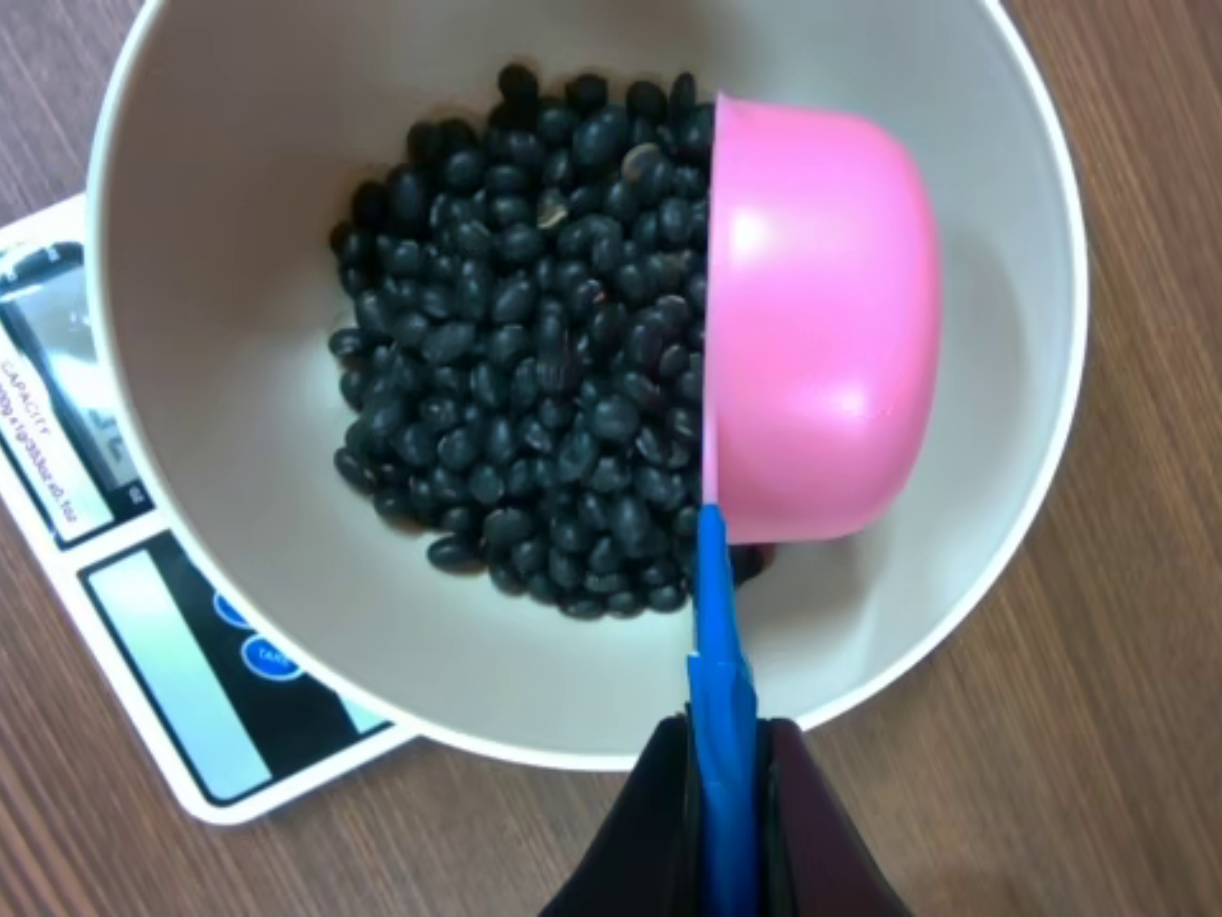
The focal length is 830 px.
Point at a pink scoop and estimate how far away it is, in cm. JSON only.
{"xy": [823, 253], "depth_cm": 12.8}
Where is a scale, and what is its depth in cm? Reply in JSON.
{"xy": [250, 734], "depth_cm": 20.2}
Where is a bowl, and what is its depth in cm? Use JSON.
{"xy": [268, 92], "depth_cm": 14.7}
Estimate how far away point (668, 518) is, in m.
0.182
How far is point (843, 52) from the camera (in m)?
0.176
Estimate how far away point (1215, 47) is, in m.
0.283
